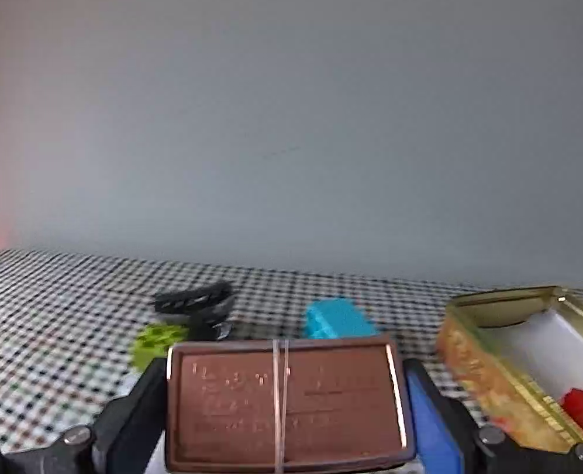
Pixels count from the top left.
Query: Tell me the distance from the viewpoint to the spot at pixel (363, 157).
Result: 41.9 cm.
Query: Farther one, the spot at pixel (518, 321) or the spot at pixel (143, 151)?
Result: The spot at pixel (143, 151).
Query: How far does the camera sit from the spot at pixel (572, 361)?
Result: 26.9 cm.
